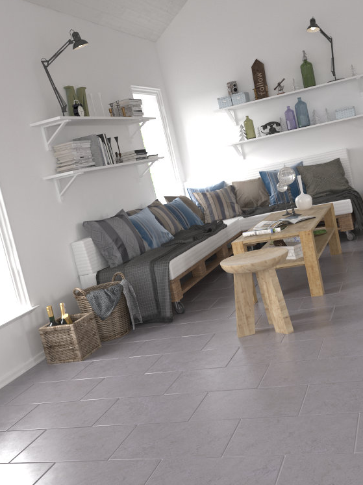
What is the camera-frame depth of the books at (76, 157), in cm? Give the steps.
Edges: (57, 160), (91, 155)
True size across the view ≈ 28.1 cm
Apparent size = √((91 - 57)² + (160 - 155)²) = 34 px
Focal length ≈ 580 px
Distance from the camera = focal length · true size / apparent size = 580 · 28.1 / 34 = 479.4 cm
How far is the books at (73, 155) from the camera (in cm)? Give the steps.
Edges: (56, 157), (91, 154)
True size across the view ≈ 28.8 cm
Apparent size = √((91 - 56)² + (157 - 154)²) = 35 px
Distance from the camera = focal length · true size / apparent size = 580 · 28.8 / 35 = 477.3 cm
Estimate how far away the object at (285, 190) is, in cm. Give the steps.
Edges: (280, 181), (289, 216)
True size across the view ≈ 33.1 cm
Apparent size = √((289 - 280)² + (216 - 181)²) = 36 px
Distance from the camera = focal length · true size / apparent size = 580 · 33.1 / 36 = 533.3 cm
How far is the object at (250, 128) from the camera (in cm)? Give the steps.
Edges: (246, 115), (251, 138)
True size across the view ≈ 27.8 cm
Apparent size = √((251 - 246)² + (138 - 115)²) = 24 px
Distance from the camera = focal length · true size / apparent size = 580 · 27.8 / 24 = 671.8 cm
